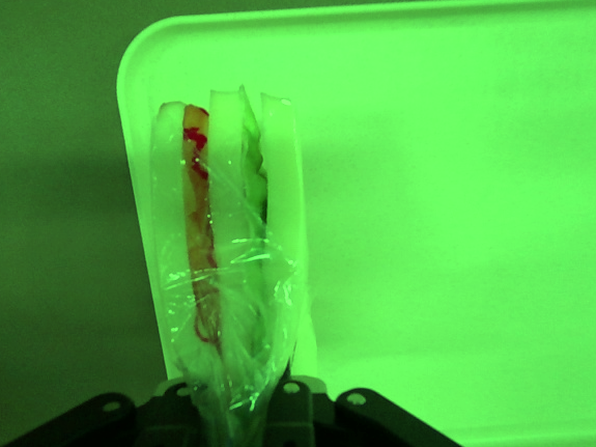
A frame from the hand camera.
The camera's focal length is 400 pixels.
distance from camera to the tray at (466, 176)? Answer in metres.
0.21 m
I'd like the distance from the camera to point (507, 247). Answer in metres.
0.22 m
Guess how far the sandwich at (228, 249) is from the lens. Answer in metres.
0.12 m
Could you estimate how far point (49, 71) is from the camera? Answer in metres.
0.20 m
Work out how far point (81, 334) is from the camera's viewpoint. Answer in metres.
0.23 m
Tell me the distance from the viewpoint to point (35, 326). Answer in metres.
0.23 m
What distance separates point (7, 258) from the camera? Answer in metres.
0.22 m
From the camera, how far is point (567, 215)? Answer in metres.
0.22 m
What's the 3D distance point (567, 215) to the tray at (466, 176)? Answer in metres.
0.06 m
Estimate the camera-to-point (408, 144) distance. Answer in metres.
0.21 m
